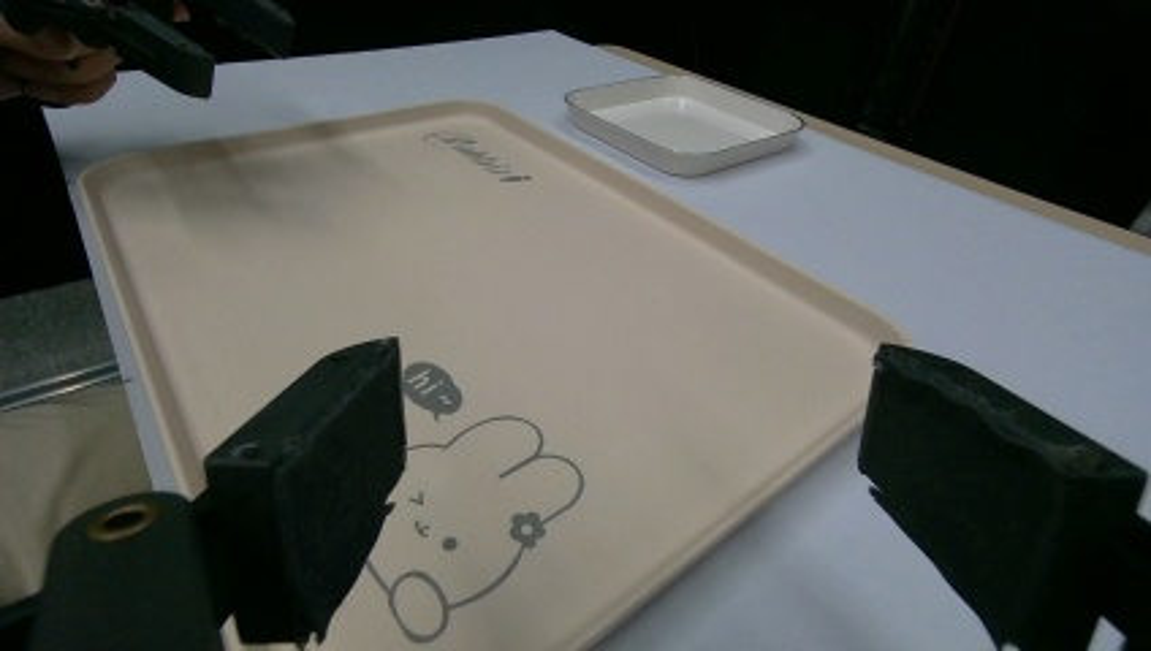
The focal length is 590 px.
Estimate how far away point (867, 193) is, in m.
0.399
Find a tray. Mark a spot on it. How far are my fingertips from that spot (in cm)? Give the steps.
Where the fingertips would meet: pixel (621, 359), depth ≈ 11.2 cm
Tray: pixel (677, 120), depth ≈ 49.1 cm
Forward = object depth - fingertip depth = 49.1 - 11.2 = 37.9 cm
Right of the fingertips ≈ 7.7 cm
Down from the fingertips ≈ -17.7 cm
Distance = √(forward² + right² + down²) = √(37.9² + 7.7² + (-17.7)²) = 42.5 cm
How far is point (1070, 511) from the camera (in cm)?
6.3
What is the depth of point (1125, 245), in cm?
36.1
